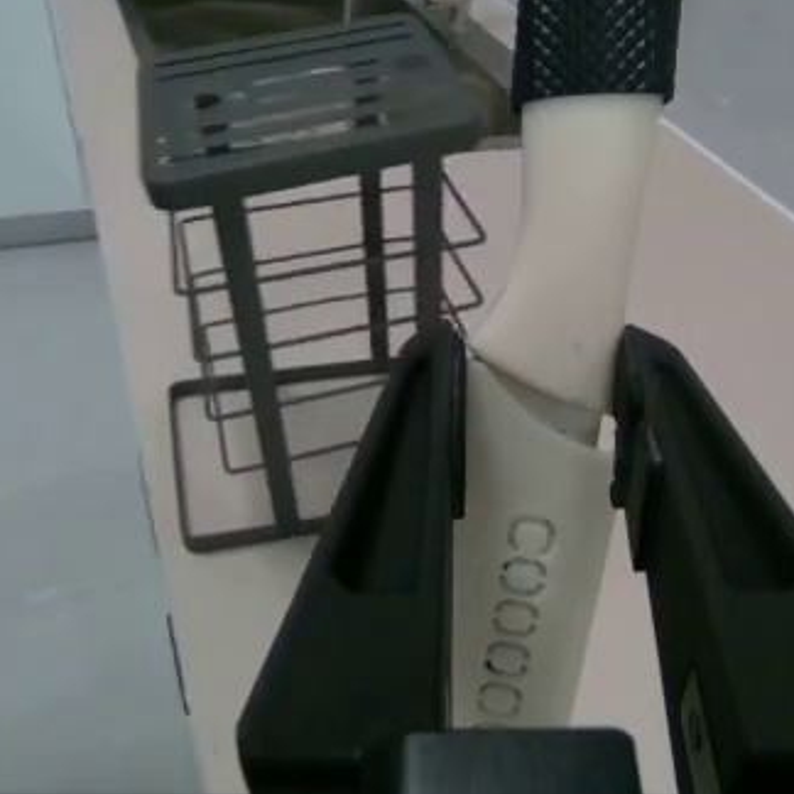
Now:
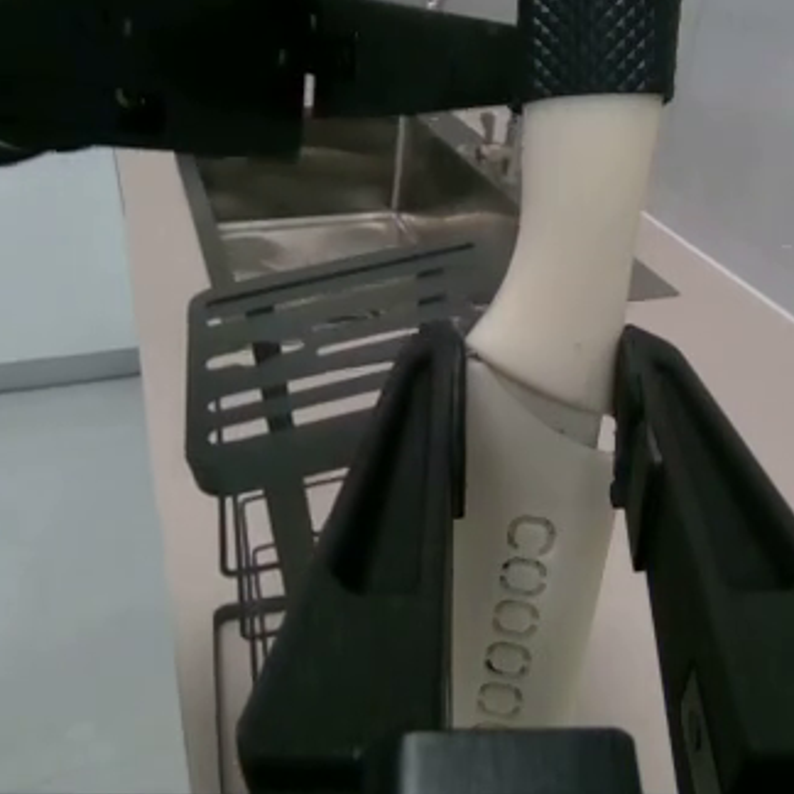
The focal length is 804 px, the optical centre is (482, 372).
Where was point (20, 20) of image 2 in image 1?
out of view
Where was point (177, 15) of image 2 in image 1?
out of view
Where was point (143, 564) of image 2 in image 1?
[96, 418]
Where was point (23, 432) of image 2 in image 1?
out of view
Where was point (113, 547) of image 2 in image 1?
[65, 402]
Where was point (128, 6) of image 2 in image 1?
out of view
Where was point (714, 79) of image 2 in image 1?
out of view
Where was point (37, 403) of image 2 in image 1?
out of view
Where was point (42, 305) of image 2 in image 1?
out of view
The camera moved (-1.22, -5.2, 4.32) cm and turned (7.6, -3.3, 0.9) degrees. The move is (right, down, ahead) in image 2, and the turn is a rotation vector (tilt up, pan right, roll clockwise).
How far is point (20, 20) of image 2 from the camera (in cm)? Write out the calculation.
Match in image 1: out of view, so can't triangulate
Depth by eye ≈ 14.5 cm
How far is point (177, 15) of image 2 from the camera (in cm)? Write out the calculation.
Match in image 1: out of view, so can't triangulate
Depth by eye ≈ 15.9 cm
